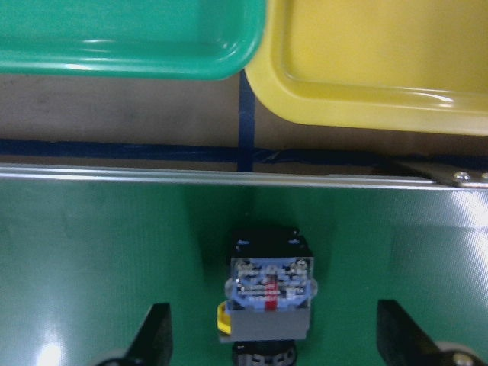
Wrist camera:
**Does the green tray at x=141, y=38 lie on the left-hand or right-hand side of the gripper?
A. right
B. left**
B

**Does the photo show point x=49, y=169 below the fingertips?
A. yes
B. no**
B

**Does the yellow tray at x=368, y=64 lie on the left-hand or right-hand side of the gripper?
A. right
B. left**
A

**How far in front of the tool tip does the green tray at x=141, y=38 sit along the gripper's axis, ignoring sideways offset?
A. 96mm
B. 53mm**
B

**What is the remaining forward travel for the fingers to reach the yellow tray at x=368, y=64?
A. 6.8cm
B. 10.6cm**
A

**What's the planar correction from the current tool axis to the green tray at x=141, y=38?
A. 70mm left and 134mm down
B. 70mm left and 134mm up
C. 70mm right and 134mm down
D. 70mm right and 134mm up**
B

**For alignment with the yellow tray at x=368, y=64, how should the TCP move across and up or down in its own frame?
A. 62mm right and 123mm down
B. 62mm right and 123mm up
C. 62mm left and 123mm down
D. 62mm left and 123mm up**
B

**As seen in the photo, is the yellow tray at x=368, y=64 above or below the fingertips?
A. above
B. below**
A

